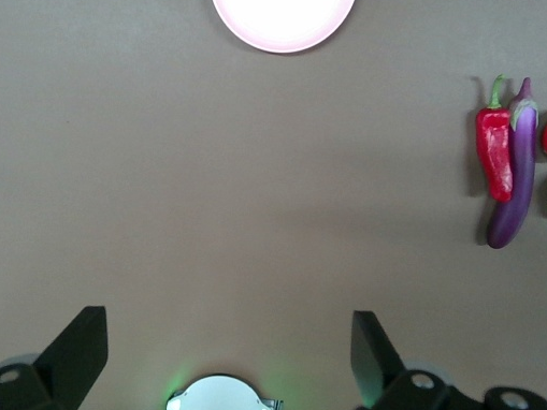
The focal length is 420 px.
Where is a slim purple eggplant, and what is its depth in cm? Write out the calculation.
Position in the image: (508, 215)
Edge pixels: (503, 246), (531, 92)
Span in the image = sqrt((531 - 503)^2 + (246 - 92)^2) = 157 px
Actual span: about 22.8 cm
Distance = focal length * actual span / span in the image = 420 * 22.8 / 157 = 61.0 cm
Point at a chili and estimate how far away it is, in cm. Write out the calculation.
Position in the image: (492, 118)
Edge pixels: (493, 87), (495, 199)
Span in the image = sqrt((495 - 493)^2 + (199 - 87)^2) = 112 px
Actual span: about 15.9 cm
Distance = focal length * actual span / span in the image = 420 * 15.9 / 112 = 59.6 cm
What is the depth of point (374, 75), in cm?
59.7
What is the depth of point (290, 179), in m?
0.636
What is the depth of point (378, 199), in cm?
64.0
